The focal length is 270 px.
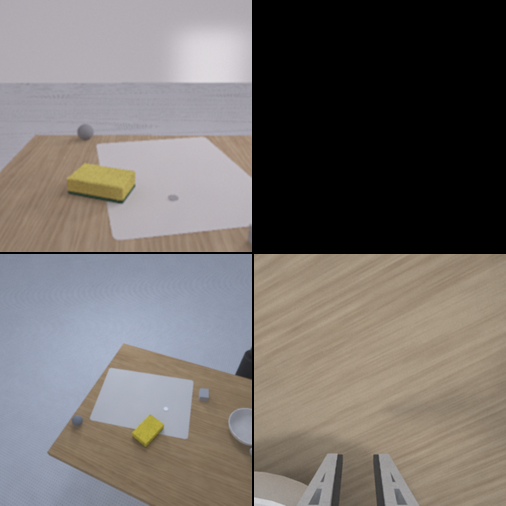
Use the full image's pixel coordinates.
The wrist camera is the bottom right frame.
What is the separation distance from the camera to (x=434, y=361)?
0.151 m

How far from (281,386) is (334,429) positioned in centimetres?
4.0

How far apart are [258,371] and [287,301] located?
0.042 metres

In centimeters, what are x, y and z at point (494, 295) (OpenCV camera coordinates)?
(5.9, -4.4, 14.3)

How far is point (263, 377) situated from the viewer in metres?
0.146

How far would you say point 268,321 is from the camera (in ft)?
0.449

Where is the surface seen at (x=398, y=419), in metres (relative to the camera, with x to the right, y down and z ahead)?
(0.011, 0.023, 0.161)

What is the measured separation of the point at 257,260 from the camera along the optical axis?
127 millimetres

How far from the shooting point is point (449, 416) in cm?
16.3

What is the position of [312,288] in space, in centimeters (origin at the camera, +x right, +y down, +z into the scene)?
(-3.4, -4.7, 13.4)

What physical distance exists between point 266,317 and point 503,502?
0.190 metres

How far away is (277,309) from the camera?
0.135m

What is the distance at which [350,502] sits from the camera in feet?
0.583

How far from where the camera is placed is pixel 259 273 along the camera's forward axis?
0.425ft

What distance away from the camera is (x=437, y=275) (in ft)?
0.450

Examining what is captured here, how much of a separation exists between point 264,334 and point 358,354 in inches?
2.05
